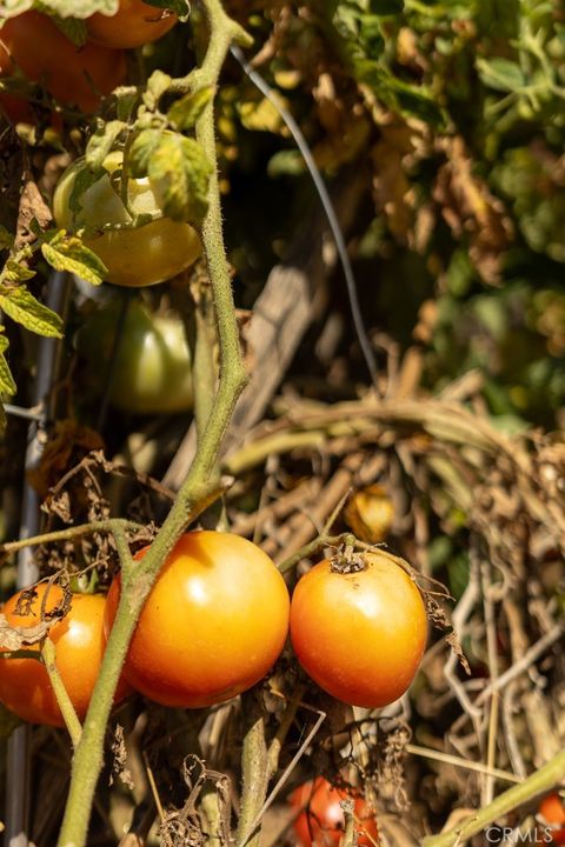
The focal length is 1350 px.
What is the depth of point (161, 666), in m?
0.450
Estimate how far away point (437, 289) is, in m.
0.889
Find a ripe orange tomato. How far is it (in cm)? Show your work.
Location: (206, 622)
Edge pixels: (152, 698), (258, 547)
Size in the image = sqrt((258 - 152)**2 + (698 - 547)**2) = 184 px
Real size ~ 6.2 cm
Depth = focal length * real size / size in the image = 1350 * 6.2 / 184 = 45.5 cm
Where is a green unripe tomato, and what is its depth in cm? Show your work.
Location: (126, 245)
Edge pixels: (59, 180), (183, 269)
Size in the image = sqrt((183 - 59)**2 + (269 - 180)**2) = 153 px
Real size ~ 5.7 cm
Depth = focal length * real size / size in the image = 1350 * 5.7 / 153 = 50.3 cm
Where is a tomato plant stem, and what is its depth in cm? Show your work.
Location: (61, 693)
Edge pixels: (45, 640), (75, 748)
Size in the image = sqrt((75 - 45)**2 + (748 - 640)**2) = 112 px
Real size ~ 3.8 cm
Depth = focal length * real size / size in the image = 1350 * 3.8 / 112 = 45.8 cm
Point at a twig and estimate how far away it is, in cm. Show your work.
Location: (462, 762)
Edge pixels: (406, 746), (520, 780)
Size in the image = sqrt((520 - 406)**2 + (780 - 746)**2) = 119 px
Real size ~ 5.3 cm
Depth = focal length * real size / size in the image = 1350 * 5.3 / 119 = 60.1 cm
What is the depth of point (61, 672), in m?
0.473
